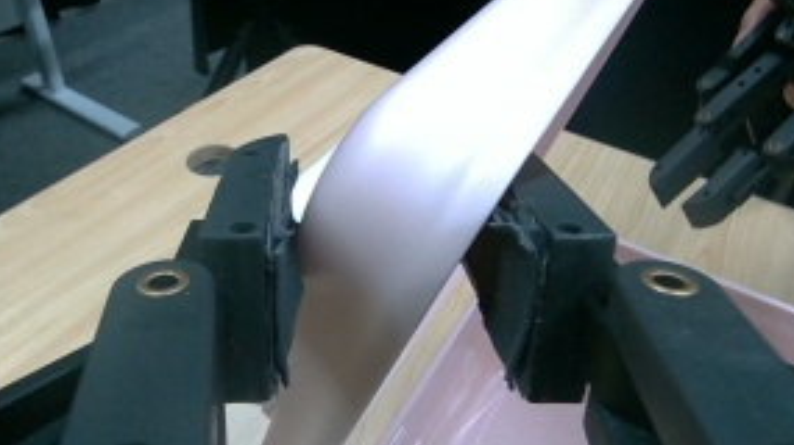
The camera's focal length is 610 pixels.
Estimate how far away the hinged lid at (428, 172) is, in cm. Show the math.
Real span ≈ 2.4 cm
Edges: (356, 123), (488, 213)
Span in pixels = √((488 - 356)² + (213 - 123)²) = 160 px
Distance from the camera = focal length × real span / span in pixels = 610 × 2.4 / 160 = 9.2 cm
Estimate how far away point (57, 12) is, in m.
2.201
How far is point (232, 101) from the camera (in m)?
0.642
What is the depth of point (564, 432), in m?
0.355
